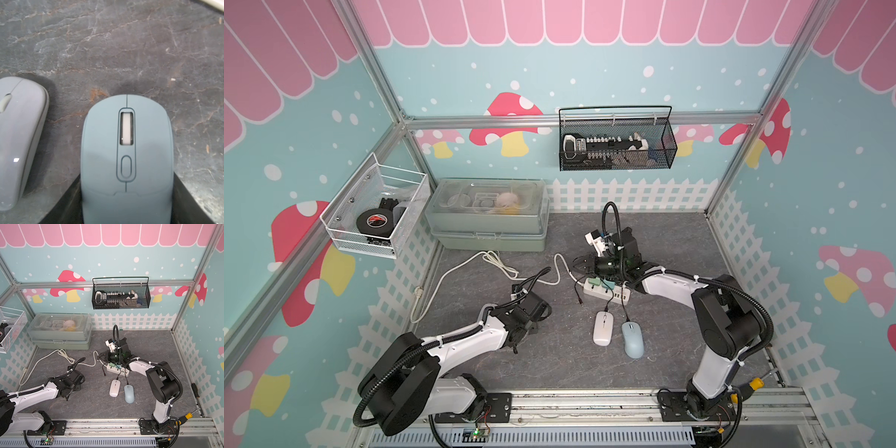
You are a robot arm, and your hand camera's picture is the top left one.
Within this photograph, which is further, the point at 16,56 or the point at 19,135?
the point at 16,56

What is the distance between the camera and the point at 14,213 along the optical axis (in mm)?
132

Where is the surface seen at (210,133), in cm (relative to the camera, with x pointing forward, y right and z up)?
(10.2, 8.7, -1.8)

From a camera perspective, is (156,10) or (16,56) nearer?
(156,10)

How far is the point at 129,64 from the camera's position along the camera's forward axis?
0.12 m

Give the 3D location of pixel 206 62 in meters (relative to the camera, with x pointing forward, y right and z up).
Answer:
(0.105, 0.087, 0.043)

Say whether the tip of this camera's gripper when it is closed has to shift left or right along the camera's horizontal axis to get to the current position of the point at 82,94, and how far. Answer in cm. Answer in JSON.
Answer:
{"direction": "left", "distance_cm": 3.9}

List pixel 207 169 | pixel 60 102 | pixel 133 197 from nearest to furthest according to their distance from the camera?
pixel 133 197, pixel 207 169, pixel 60 102

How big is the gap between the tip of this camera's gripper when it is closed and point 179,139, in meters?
0.06

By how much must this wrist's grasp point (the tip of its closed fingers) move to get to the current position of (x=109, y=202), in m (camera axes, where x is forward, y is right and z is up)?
(-0.029, -0.012, 0.004)

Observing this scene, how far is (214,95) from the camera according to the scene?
4.03 inches

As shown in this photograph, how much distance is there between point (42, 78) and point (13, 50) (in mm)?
45

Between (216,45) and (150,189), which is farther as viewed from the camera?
(216,45)

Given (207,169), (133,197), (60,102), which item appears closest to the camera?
(133,197)

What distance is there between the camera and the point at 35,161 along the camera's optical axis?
131 mm

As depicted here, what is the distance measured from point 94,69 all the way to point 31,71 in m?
0.07

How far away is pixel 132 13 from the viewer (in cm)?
12.0

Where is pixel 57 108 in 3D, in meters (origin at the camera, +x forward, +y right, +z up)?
(0.130, -0.052, 0.003)

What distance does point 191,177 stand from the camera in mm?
103

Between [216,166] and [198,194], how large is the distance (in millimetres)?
28

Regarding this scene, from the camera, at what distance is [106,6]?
12.6cm

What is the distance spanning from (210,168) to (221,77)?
7.7cm

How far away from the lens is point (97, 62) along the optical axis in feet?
0.41

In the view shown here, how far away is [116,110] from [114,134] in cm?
1.4

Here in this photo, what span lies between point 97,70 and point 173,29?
0.08 metres

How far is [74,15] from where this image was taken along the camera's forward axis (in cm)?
13.2

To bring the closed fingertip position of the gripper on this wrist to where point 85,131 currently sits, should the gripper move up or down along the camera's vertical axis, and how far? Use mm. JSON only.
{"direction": "up", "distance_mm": 36}
